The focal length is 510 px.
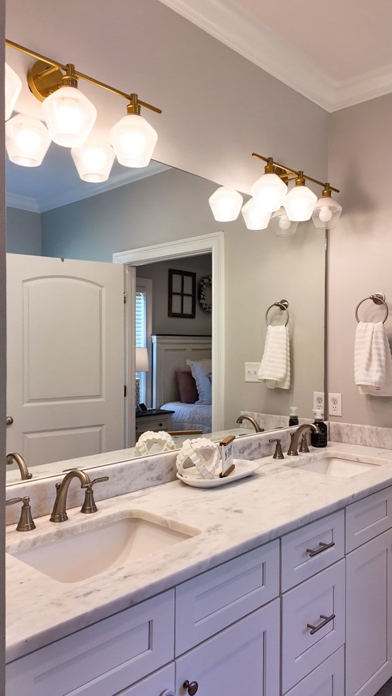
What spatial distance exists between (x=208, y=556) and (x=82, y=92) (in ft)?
4.45

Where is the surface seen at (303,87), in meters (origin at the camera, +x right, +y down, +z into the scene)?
(0.51, -1.24, 2.39)

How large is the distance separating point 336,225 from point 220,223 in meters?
0.73

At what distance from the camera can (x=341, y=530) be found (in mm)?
1651

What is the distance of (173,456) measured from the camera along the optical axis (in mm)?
1812

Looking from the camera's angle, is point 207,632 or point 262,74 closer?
point 207,632

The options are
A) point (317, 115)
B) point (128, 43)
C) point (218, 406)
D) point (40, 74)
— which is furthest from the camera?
point (317, 115)

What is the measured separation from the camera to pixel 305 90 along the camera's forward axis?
241 centimetres

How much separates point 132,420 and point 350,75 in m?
1.92

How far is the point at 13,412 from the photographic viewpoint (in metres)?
1.42

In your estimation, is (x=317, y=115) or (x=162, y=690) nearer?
(x=162, y=690)

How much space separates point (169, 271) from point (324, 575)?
1.17m

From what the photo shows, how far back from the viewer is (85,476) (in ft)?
4.66

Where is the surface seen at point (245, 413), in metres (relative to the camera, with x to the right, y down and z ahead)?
(0.22, 0.29, 2.25)

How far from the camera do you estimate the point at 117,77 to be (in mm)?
1631

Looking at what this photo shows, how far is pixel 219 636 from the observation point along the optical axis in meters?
1.18

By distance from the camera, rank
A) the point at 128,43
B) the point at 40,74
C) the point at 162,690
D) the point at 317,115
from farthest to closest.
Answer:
1. the point at 317,115
2. the point at 128,43
3. the point at 40,74
4. the point at 162,690

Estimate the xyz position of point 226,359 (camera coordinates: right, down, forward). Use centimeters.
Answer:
(13, 5, 218)

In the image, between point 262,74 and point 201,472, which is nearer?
point 201,472

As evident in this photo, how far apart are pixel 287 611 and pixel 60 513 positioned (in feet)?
2.23

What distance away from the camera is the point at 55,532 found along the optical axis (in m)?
1.29

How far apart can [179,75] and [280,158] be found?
67 centimetres

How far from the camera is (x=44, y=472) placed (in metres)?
1.47
